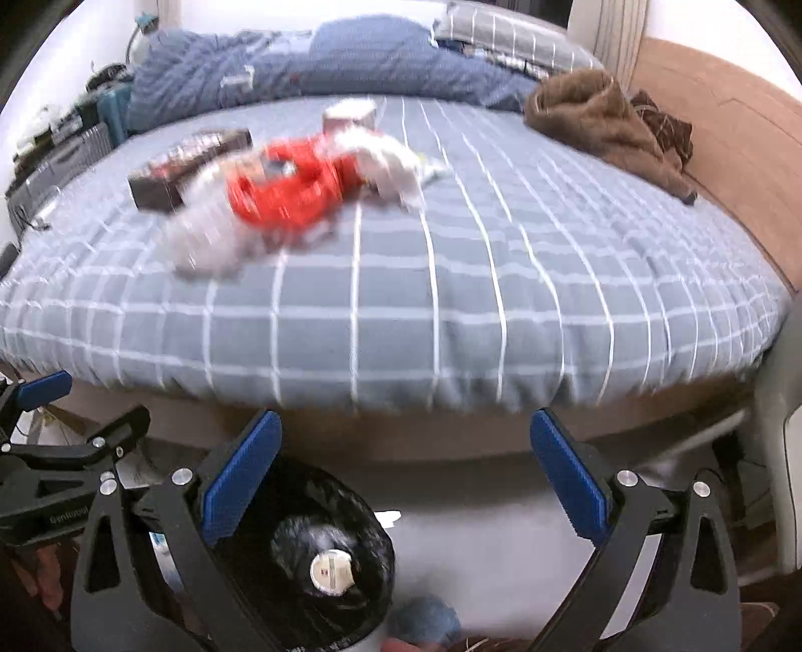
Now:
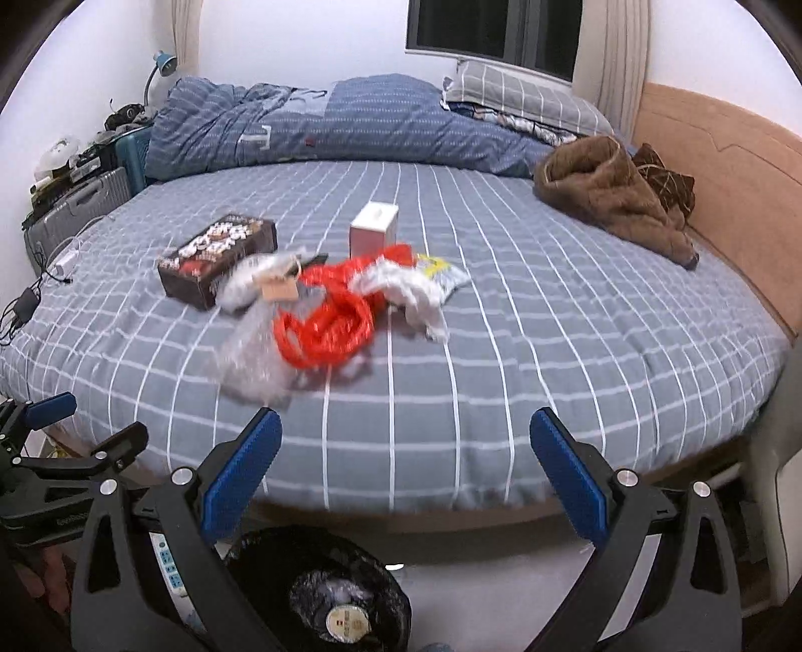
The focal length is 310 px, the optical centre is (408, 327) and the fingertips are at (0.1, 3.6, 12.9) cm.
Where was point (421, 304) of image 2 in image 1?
[394, 170]
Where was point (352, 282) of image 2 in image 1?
[318, 149]
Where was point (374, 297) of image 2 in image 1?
[343, 166]
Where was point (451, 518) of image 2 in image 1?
[435, 433]
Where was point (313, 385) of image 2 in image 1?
[269, 252]
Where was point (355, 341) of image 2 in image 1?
[318, 201]
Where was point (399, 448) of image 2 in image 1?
[363, 314]
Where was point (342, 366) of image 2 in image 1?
[304, 233]
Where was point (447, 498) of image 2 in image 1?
[424, 387]
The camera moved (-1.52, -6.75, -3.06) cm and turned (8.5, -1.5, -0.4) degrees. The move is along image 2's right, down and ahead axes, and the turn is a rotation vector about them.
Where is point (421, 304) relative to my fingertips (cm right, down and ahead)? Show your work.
Match in image 1: (394, 170)
Lens distortion: too large to triangulate
Estimated depth ~ 25.6 cm
Right of the camera = (x - centre x) * depth / focal length = (421 - 408) * 25.6 / 310 = 1.1 cm
Down from the camera = (y - centre y) * depth / focal length = (304 - 327) * 25.6 / 310 = -1.9 cm
From the fingertips = (right, down, depth) - fingertips = (1.1, -1.9, 25.6) - (0.1, 3.6, 12.9) = (1.0, -5.5, 12.7) cm
Between the fingers? no
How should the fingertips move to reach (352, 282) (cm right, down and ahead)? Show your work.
Match in image 1: (318, 149)
Lens distortion: too large to triangulate
Estimated depth ~ 24.7 cm
Right of the camera = (x - centre x) * depth / focal length = (352 - 408) * 24.7 / 310 = -4.5 cm
Down from the camera = (y - centre y) * depth / focal length = (282 - 327) * 24.7 / 310 = -3.6 cm
From the fingertips = (right, down, depth) - fingertips = (-4.5, -3.6, 24.7) - (0.1, 3.6, 12.9) = (-4.6, -7.2, 11.8) cm
Between the fingers? no
